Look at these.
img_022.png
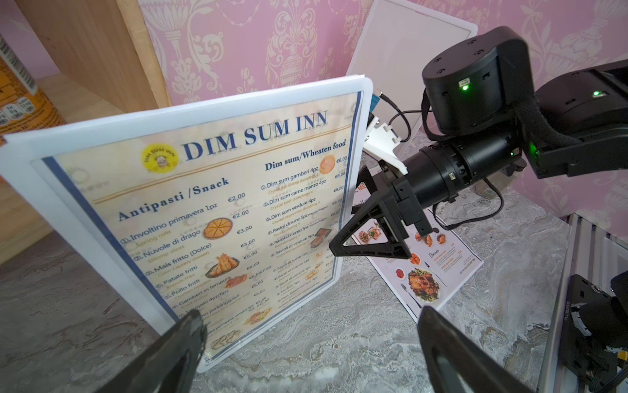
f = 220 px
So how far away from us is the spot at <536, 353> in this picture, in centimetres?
35.7 centimeters
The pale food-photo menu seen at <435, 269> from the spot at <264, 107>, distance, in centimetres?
43.5 centimeters
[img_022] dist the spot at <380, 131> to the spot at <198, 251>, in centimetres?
21.2 centimeters
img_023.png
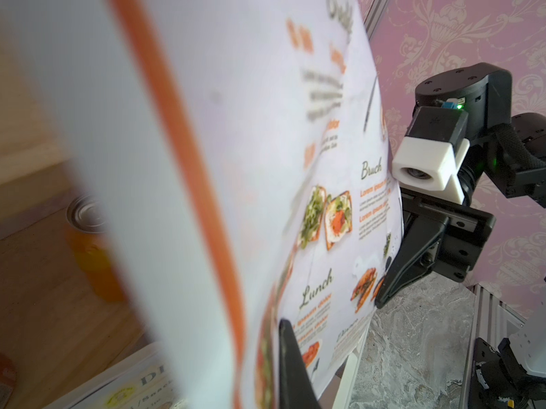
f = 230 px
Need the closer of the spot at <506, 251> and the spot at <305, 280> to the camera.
The spot at <305, 280>
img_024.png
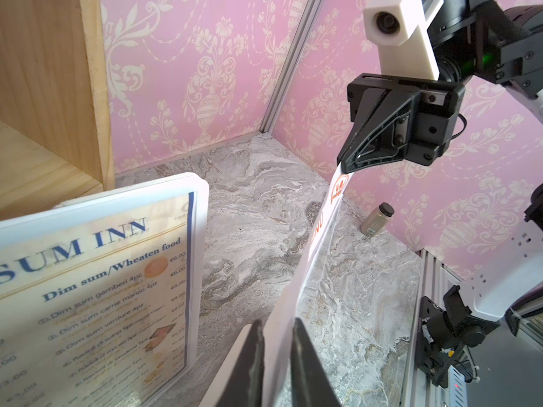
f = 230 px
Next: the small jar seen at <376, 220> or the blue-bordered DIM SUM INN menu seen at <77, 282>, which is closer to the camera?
The blue-bordered DIM SUM INN menu
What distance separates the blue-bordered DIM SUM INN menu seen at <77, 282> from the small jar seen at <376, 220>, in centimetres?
68.9 centimeters
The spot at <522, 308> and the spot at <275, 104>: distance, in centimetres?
101.8 centimeters
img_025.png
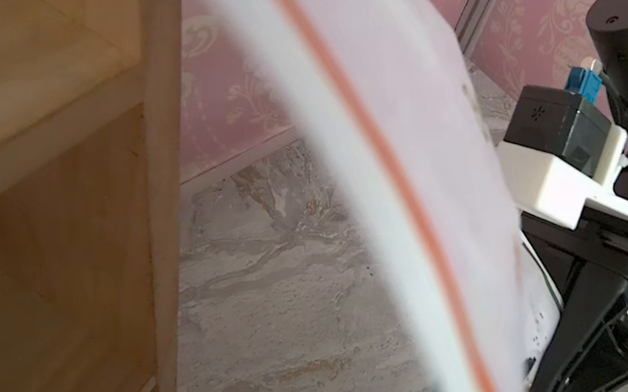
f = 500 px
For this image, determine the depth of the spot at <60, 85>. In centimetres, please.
14.7 centimeters
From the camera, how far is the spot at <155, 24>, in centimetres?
14.8 centimeters
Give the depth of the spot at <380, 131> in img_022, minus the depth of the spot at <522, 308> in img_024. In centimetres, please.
-42.7 centimeters
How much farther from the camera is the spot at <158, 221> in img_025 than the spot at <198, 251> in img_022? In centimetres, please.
4.4 centimeters
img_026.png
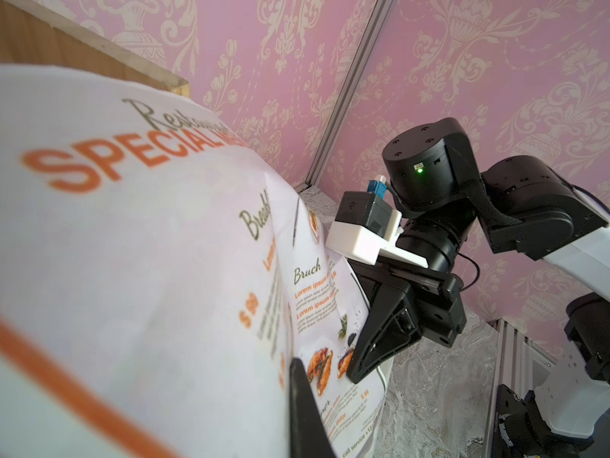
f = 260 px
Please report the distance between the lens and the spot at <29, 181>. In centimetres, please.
4.2 centimeters
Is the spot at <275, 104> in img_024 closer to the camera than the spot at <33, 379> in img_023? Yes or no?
No
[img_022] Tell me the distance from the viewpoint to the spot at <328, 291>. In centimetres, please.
37.1 centimeters
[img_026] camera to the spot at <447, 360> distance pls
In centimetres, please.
65.9 centimeters
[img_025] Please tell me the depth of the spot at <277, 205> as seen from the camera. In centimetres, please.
66.1 centimeters
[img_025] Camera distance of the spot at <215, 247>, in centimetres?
62.3 centimeters
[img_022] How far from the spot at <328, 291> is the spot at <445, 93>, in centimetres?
31.1 centimeters
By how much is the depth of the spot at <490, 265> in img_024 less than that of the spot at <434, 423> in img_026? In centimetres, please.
14.5 centimeters
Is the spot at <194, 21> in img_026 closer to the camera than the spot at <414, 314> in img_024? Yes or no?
Yes
